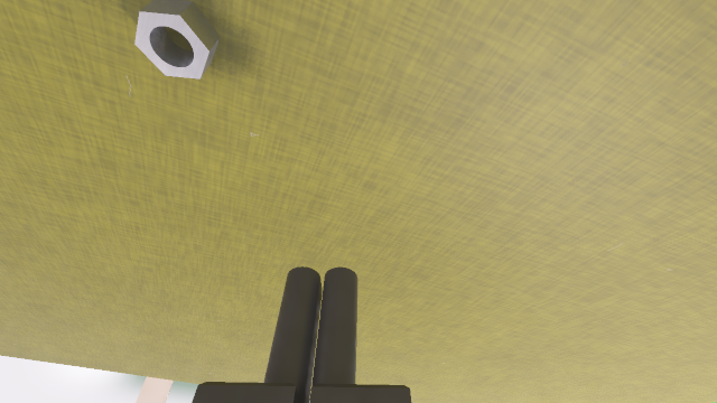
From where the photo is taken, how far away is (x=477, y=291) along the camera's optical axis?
23.2 centimetres

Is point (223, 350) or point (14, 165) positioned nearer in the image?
point (14, 165)

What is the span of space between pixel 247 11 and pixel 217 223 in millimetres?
120

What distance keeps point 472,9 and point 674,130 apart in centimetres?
9.1

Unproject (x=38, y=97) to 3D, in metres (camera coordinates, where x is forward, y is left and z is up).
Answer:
(0.131, 0.123, 0.040)

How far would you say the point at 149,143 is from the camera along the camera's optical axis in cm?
14.6

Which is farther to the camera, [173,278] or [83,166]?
[173,278]

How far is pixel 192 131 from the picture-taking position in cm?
13.9

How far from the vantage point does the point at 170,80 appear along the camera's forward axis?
0.121 meters

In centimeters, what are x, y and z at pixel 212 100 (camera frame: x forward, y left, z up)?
(12.6, 5.4, 3.8)

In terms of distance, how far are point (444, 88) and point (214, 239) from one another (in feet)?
0.511

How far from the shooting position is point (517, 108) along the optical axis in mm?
120

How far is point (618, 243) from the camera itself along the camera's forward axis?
0.584ft

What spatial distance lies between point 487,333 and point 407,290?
105mm

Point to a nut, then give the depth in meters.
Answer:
(166, 48), 0.106 meters

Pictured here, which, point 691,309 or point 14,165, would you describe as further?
point 691,309

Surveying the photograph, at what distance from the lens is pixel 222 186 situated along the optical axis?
16.4cm

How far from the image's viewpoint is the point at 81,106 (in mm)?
133
